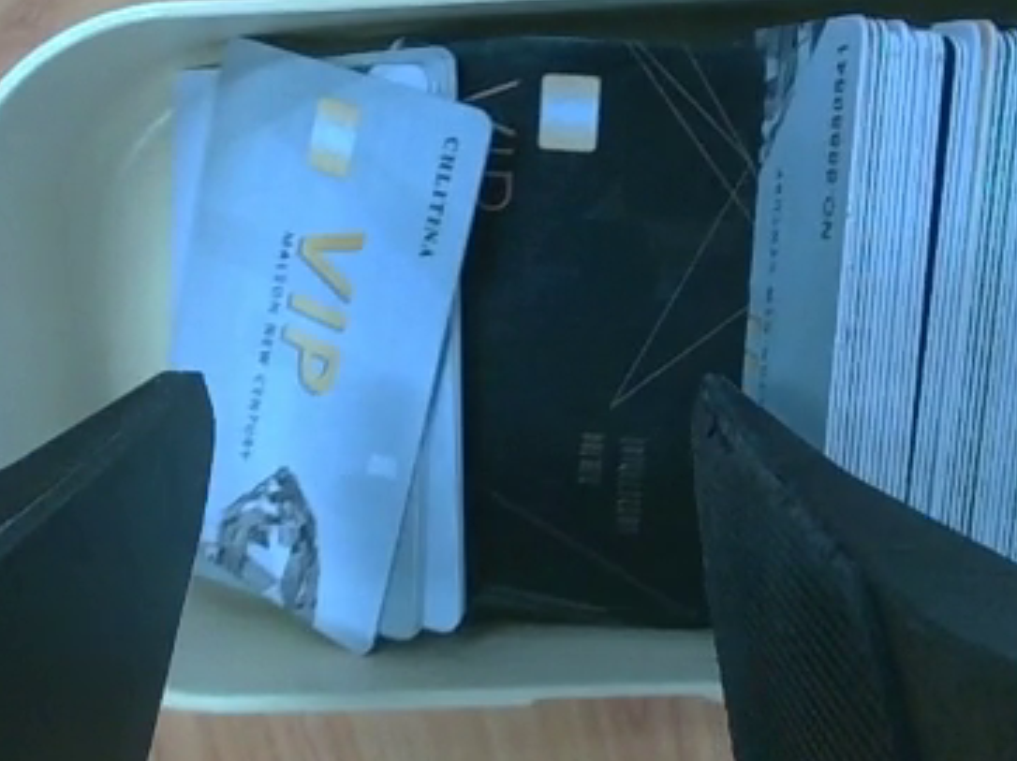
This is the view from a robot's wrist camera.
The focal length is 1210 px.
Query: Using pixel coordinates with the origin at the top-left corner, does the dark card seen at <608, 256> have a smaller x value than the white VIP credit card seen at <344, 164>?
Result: no
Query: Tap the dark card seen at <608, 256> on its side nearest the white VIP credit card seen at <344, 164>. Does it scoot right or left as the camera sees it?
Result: right
